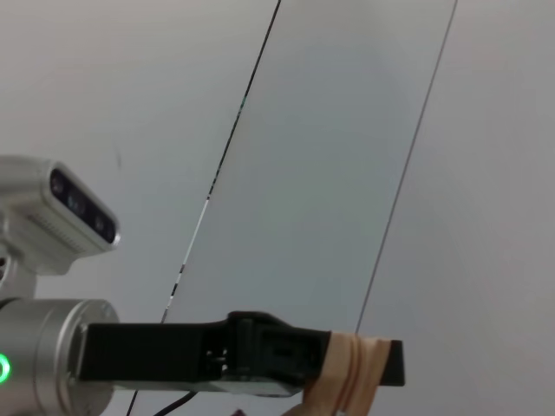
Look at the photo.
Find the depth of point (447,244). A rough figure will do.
The depth is 54cm.

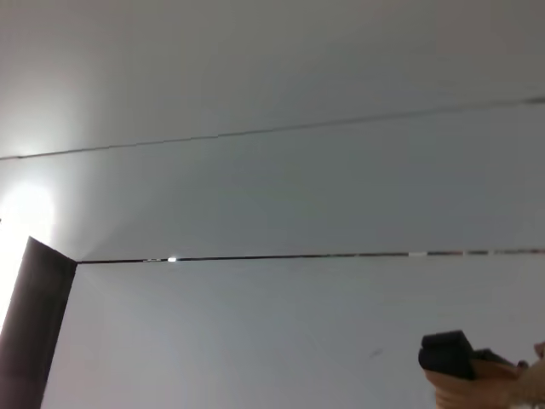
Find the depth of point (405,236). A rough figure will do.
The depth is 83cm.

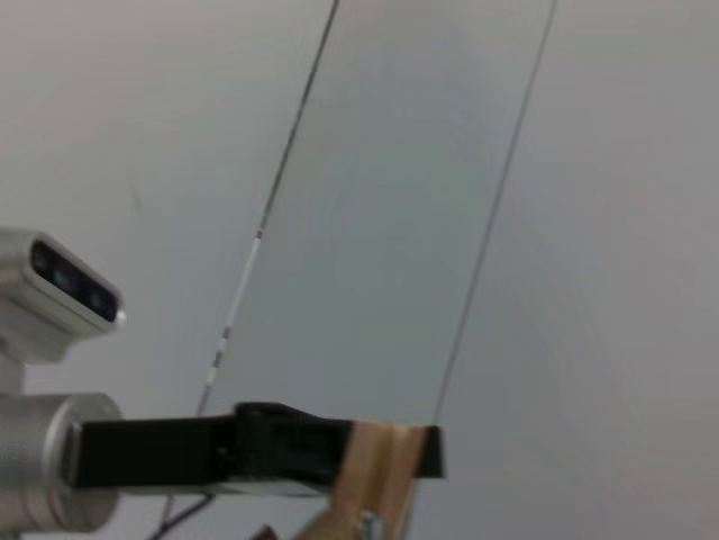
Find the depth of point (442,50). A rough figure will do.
The depth is 76cm.

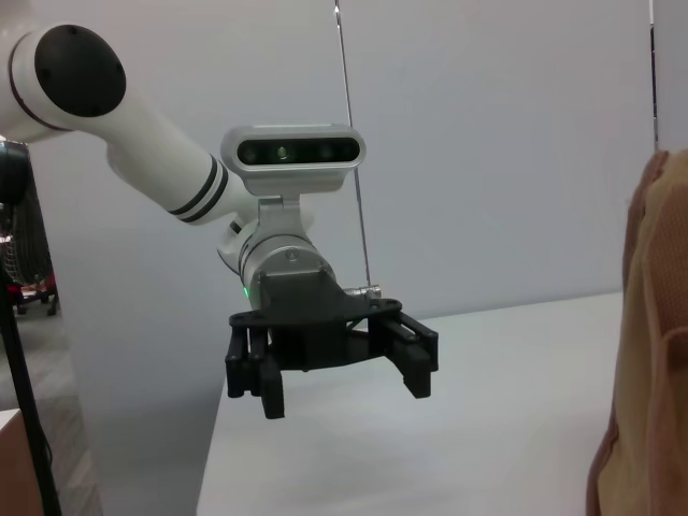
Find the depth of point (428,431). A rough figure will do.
The depth is 60cm.

